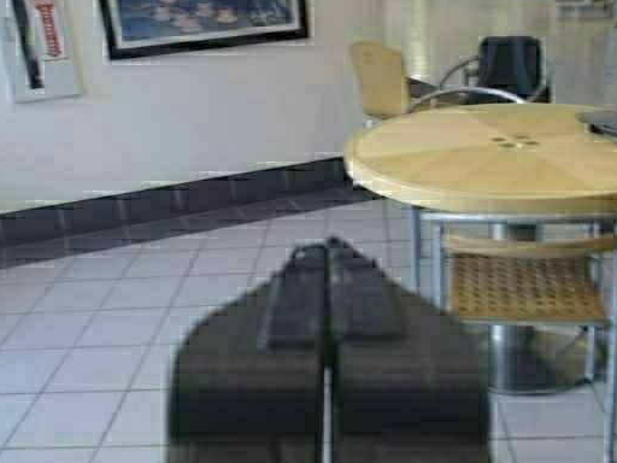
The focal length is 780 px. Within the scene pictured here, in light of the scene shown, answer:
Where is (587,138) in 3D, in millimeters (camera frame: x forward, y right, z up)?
(1929, 707, 238)

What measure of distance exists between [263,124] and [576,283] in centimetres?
177.0

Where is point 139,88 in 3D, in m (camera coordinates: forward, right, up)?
(3.082, -0.662, 0.561)

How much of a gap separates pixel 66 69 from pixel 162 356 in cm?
128.4

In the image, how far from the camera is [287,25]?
3113 mm

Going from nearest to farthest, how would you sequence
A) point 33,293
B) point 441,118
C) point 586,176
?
point 586,176, point 441,118, point 33,293

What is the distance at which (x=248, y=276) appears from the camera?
276.7 centimetres

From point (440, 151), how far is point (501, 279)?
35.6cm

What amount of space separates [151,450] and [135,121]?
155.3 cm

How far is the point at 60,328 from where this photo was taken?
257.6 cm

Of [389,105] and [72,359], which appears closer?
[72,359]

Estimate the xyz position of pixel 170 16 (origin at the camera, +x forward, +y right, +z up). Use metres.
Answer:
(3.017, -0.530, 0.831)

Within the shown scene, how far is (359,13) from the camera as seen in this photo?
315.1 centimetres

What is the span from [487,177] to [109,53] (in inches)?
72.23

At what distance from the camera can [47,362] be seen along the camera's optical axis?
2.392 m

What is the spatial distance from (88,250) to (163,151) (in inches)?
19.31

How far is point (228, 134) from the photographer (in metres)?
3.217

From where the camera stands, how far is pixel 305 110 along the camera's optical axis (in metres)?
3.250

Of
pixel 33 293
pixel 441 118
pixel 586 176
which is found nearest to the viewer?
pixel 586 176

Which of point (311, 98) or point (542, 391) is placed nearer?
point (542, 391)

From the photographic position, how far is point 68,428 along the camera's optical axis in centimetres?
208.0

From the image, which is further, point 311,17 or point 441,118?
point 311,17

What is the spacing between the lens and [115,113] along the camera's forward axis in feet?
10.163
